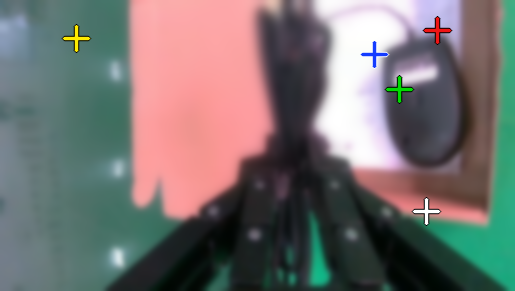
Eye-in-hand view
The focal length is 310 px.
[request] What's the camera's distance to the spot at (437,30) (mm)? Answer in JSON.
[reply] {"estimate_mm": 239}
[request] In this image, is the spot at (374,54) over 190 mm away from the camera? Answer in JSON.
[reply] {"estimate": true}
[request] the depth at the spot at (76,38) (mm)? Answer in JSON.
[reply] {"estimate_mm": 602}
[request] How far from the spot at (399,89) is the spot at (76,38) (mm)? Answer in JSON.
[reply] {"estimate_mm": 600}
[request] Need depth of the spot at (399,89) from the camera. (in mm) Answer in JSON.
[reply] {"estimate_mm": 246}
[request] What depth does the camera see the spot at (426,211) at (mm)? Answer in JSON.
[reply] {"estimate_mm": 259}
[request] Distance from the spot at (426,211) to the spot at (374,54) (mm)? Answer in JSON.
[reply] {"estimate_mm": 144}
